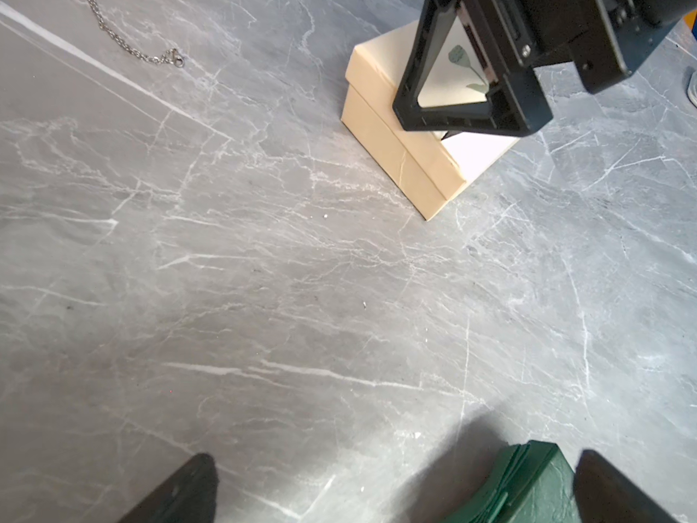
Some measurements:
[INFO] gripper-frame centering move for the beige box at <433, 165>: 0.8 inches right; 1.6 inches up
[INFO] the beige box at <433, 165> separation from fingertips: 5.9 inches
